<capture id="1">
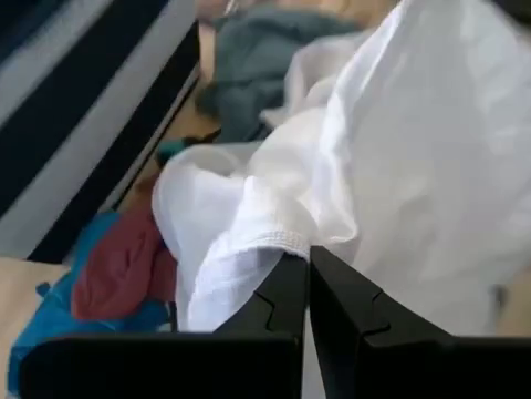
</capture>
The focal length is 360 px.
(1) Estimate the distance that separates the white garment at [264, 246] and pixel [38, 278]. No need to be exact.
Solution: 419 mm
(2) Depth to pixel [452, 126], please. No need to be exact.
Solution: 209 mm
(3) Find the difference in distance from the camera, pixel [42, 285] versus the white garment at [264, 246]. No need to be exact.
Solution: 308 mm
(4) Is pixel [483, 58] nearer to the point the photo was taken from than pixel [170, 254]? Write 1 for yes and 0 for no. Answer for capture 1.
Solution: 1
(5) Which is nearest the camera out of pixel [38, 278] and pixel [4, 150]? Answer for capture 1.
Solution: pixel [4, 150]
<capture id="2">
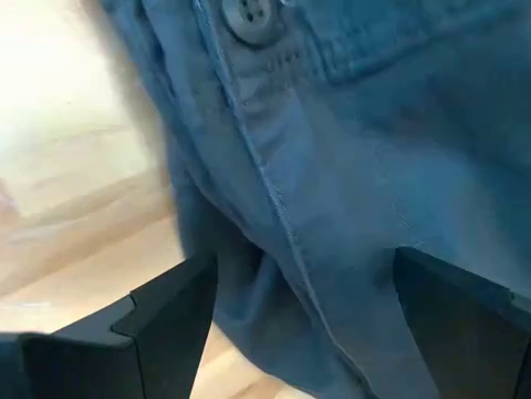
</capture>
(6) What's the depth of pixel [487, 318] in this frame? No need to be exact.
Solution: 66 mm
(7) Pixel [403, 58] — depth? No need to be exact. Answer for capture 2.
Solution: 112 mm
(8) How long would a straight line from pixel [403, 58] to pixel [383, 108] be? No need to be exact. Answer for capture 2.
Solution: 16 mm
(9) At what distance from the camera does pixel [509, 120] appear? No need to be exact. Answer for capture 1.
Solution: 206 mm
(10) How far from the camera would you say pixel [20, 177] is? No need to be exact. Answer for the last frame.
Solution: 123 mm
